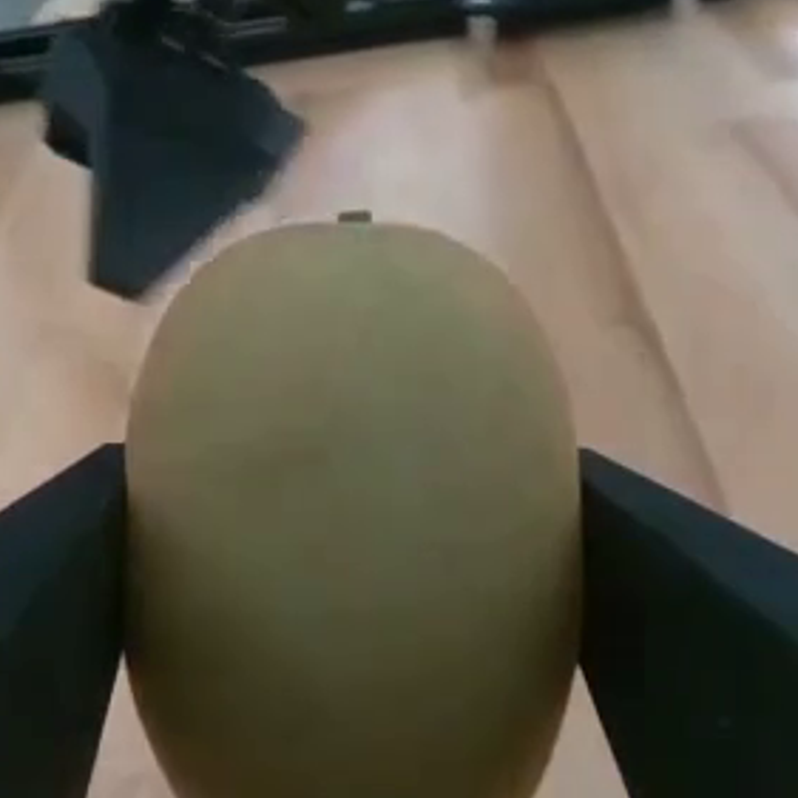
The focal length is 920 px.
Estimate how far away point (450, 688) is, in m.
0.08
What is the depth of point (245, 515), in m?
0.08
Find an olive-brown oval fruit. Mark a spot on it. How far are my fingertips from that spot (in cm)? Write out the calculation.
Where the fingertips would meet: at (365, 480), depth ≈ 10.9 cm
Olive-brown oval fruit: at (353, 447), depth ≈ 7.9 cm
Forward = object depth - fingertip depth = 7.9 - 10.9 = -3.0 cm
Right of the fingertips ≈ -0.4 cm
Down from the fingertips ≈ -0.8 cm
Total distance = √(forward² + right² + down²) = √((-3.0)² + (-0.4)² + (-0.8)²) = 3.1 cm
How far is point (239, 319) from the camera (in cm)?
8.5
